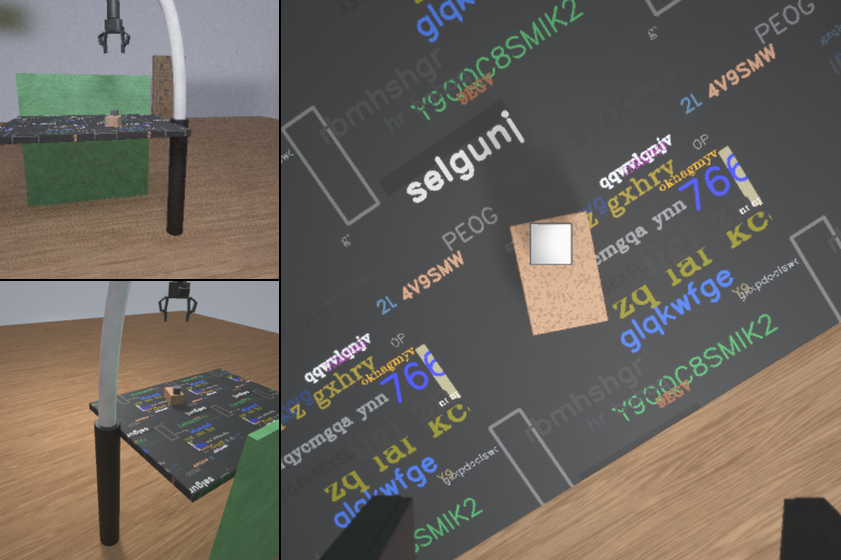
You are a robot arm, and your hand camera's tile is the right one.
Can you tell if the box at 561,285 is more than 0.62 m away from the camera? No
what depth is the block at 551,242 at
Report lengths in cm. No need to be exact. The camera is 33 cm from the block at 551,242.
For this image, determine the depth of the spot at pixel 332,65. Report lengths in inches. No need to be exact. Roughly 15 in.
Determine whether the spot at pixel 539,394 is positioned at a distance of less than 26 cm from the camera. No
